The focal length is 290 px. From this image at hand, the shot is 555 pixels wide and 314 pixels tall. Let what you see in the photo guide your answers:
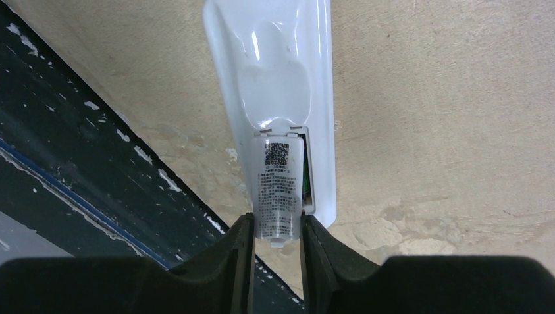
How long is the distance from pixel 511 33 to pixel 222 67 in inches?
4.88

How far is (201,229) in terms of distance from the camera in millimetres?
198

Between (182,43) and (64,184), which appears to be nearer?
(182,43)

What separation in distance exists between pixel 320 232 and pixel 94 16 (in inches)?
5.09

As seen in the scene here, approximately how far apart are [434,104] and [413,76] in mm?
20

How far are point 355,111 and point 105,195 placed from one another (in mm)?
159

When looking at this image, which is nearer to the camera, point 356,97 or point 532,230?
point 356,97

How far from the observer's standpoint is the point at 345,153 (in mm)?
160

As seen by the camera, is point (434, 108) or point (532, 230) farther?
point (532, 230)

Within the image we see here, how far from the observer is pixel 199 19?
0.122 m

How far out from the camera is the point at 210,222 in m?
0.194

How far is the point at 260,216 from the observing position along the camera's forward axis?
0.140 meters

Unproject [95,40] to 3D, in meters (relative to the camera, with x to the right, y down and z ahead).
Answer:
(-0.081, -0.052, 0.128)

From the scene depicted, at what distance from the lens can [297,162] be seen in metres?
0.131

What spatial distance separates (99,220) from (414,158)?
20.1 centimetres

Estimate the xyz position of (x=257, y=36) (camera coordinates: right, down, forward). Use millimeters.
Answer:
(-7, -44, 105)

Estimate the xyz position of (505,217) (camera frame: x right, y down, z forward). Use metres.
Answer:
(0.153, 0.041, 0.186)

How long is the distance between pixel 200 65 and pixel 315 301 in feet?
0.359

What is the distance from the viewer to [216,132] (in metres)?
0.155

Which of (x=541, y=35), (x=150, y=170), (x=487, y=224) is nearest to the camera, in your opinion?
(x=541, y=35)

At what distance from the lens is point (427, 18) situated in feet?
0.388

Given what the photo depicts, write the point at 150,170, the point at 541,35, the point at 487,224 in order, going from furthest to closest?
1. the point at 487,224
2. the point at 150,170
3. the point at 541,35

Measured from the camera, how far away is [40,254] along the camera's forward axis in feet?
0.690
